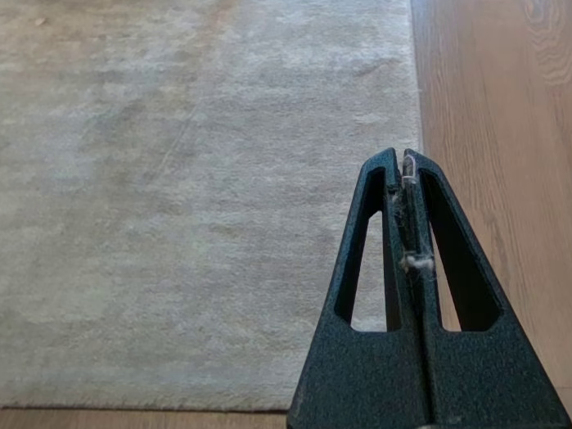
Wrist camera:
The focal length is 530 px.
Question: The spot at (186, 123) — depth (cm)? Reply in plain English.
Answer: In this image, the depth of the spot at (186, 123) is roughly 105cm.

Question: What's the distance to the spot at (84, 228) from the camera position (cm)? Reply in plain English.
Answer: Relative to the camera, the spot at (84, 228) sits at a depth of 92cm.

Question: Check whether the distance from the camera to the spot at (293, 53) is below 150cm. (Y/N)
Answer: Y

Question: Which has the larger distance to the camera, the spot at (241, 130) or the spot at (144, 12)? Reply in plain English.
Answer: Measured from the camera, the farther of the spot at (241, 130) and the spot at (144, 12) is the spot at (144, 12).

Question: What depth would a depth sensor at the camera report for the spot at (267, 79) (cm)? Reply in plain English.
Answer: Relative to the camera, the spot at (267, 79) sits at a depth of 111cm.

